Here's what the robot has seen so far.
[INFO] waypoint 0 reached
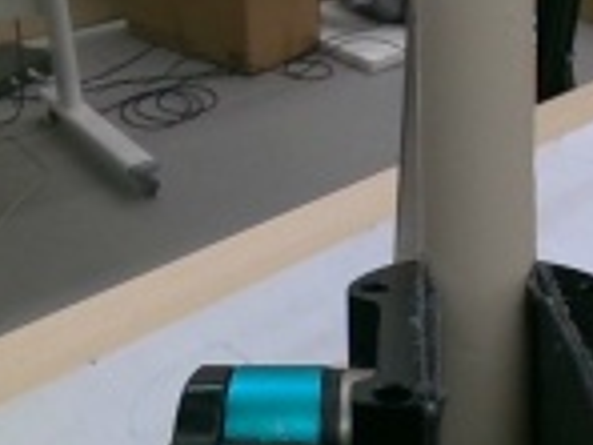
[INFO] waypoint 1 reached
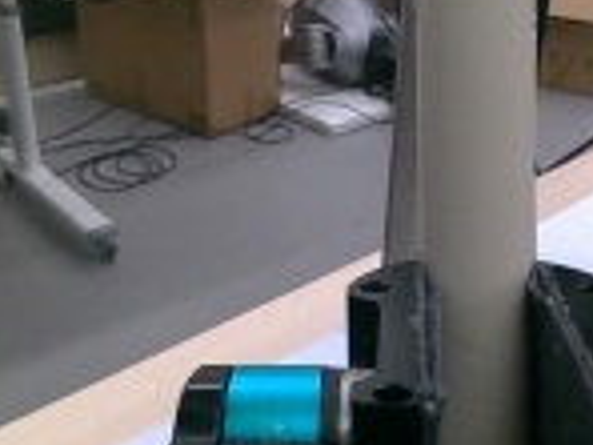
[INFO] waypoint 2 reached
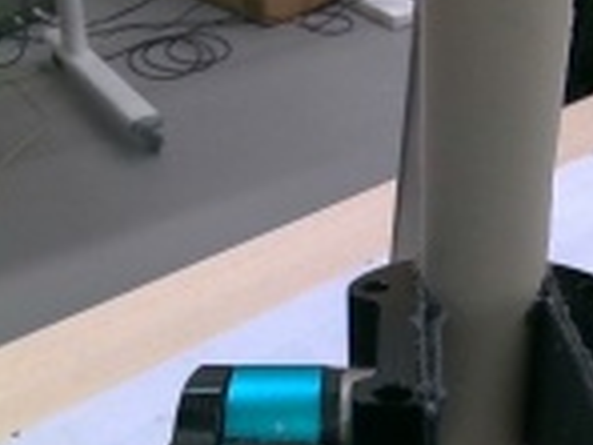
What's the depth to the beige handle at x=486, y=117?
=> 8.4 cm
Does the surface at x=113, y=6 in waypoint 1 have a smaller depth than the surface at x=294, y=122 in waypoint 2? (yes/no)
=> no
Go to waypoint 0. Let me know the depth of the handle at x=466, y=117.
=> 9.1 cm
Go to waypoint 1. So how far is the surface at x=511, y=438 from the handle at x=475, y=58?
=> 4.1 cm
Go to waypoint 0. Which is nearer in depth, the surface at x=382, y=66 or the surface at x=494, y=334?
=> the surface at x=494, y=334
